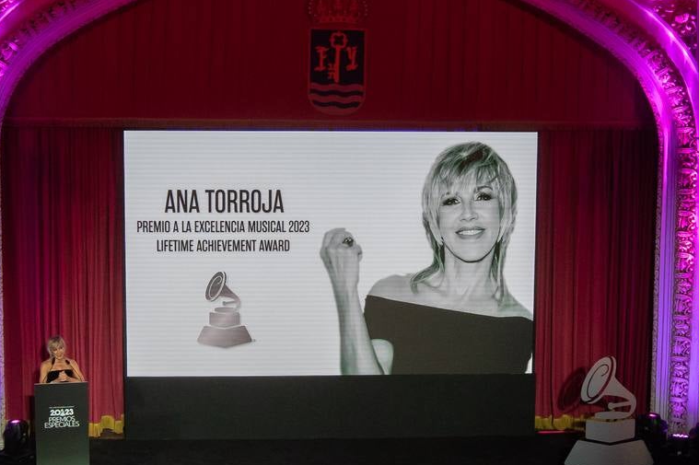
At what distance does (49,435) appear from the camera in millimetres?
8390

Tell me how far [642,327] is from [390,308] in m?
2.30

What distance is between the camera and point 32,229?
9.68m

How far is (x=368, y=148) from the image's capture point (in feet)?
32.4

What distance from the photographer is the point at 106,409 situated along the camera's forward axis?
996 centimetres

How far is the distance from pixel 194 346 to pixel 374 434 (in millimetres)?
1819

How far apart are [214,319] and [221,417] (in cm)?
91

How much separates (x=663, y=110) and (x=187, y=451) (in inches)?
203

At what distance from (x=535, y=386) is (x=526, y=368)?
0.19 meters

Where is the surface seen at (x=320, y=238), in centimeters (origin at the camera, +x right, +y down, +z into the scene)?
(-26, 5, 993)

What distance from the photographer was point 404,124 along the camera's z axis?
9795 millimetres

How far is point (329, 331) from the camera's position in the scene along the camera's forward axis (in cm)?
1003

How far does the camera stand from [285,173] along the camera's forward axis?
32.2 ft

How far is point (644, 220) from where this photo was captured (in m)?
10.1

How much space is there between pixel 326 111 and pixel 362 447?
3.00 m

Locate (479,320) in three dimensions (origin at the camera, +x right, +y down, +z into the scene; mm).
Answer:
(1171, 798, 10074)

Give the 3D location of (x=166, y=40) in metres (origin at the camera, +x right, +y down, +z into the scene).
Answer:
(-1.60, -1.67, 9.62)

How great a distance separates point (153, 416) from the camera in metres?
9.99
